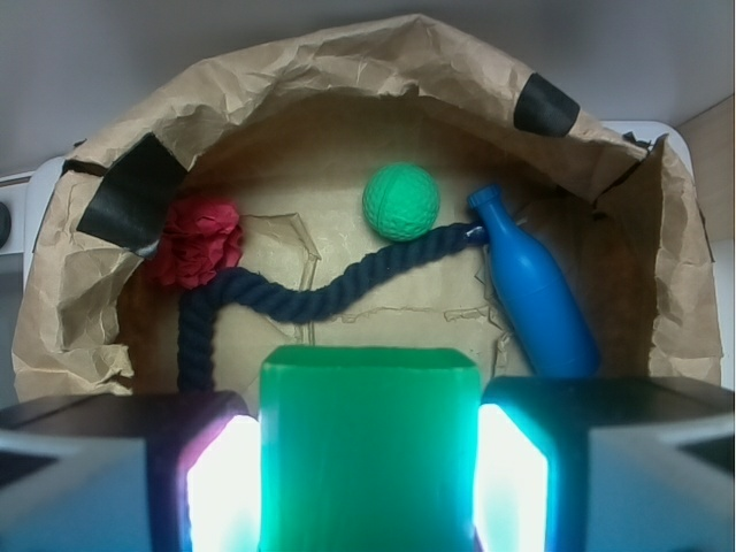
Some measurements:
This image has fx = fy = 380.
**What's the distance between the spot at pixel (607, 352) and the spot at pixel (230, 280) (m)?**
approximately 0.206 m

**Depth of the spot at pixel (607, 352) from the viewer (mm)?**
approximately 198 mm

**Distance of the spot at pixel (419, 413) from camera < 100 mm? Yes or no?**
yes

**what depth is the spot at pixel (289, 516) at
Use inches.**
approximately 2.7 in

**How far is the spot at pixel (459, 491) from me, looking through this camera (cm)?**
approximately 6.8 cm

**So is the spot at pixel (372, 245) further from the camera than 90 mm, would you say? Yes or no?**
yes

